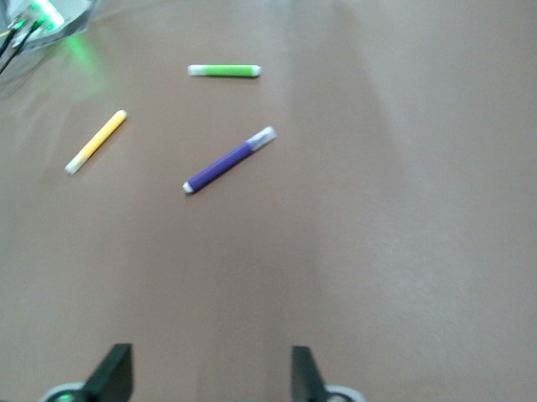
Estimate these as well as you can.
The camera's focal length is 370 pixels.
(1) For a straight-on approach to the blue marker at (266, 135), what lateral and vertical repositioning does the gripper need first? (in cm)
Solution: right by 4.8 cm; up by 13.9 cm
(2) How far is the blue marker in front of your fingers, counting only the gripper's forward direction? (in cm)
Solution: 32.1 cm
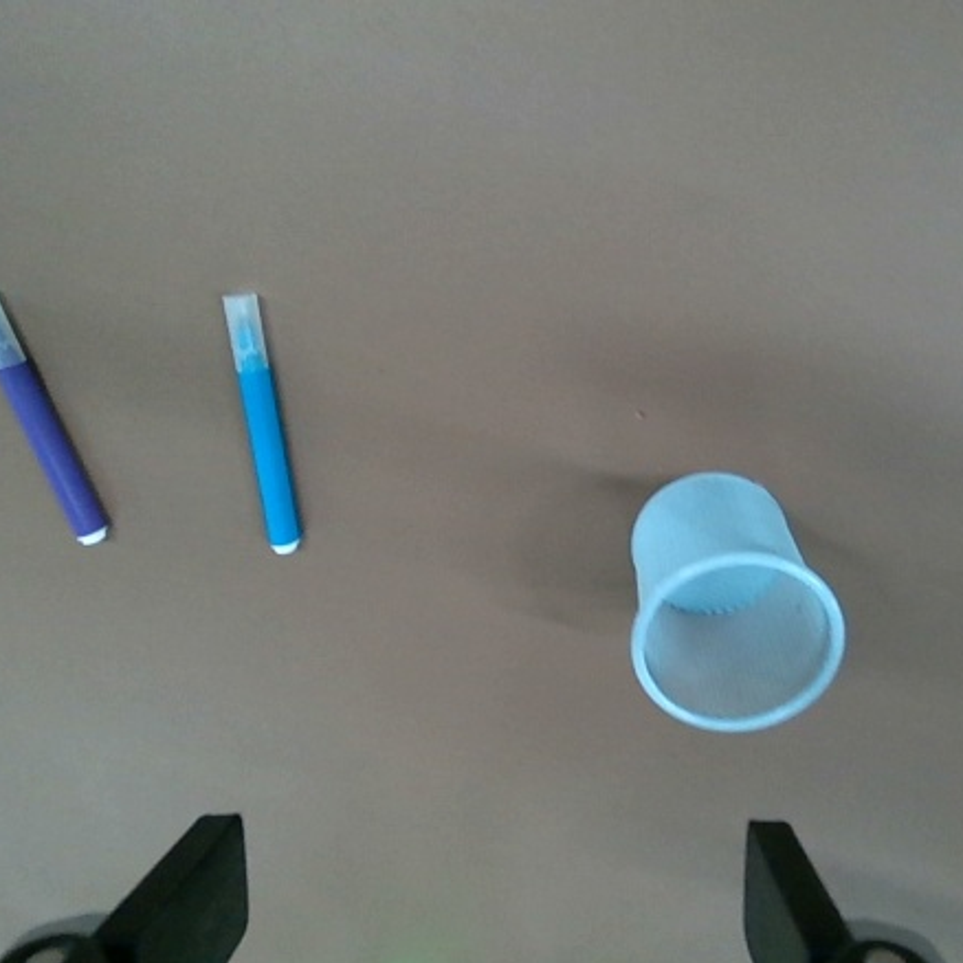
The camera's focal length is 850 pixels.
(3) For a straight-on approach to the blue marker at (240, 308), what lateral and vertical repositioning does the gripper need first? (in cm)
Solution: left by 13.7 cm; up by 13.6 cm
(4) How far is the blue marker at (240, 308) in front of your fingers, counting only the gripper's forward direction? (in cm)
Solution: 25.3 cm
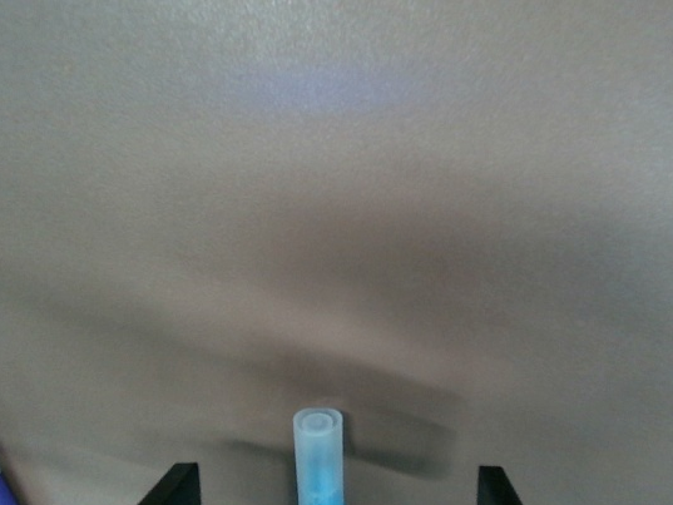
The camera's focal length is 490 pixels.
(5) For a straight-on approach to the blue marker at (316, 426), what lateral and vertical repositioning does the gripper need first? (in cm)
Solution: left by 0.8 cm; up by 2.1 cm
